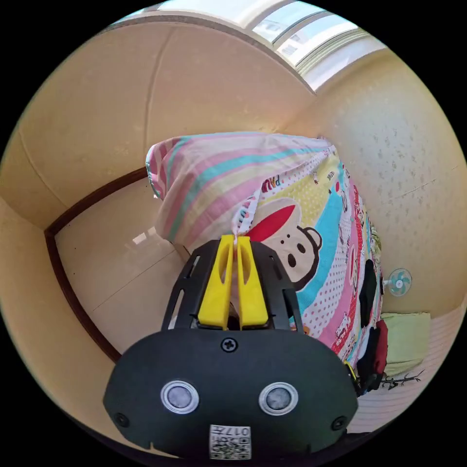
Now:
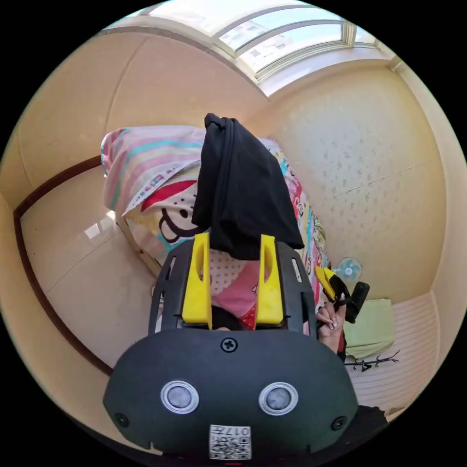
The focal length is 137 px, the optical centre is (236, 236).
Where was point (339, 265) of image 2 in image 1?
[390, 277]
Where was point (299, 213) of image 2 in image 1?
[361, 222]
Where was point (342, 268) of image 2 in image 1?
[393, 280]
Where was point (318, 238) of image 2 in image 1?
[375, 248]
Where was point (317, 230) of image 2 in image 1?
[374, 239]
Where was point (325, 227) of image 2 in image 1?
[381, 235]
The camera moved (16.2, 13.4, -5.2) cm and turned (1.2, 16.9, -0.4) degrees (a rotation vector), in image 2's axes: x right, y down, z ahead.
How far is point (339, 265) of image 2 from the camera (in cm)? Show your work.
In image 1: (390, 277)
Lens distortion: too large to triangulate
Depth by eye ~ 156.9 cm
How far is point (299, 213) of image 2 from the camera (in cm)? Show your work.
In image 1: (361, 222)
Lens distortion: too large to triangulate
Depth by eye ~ 113.3 cm
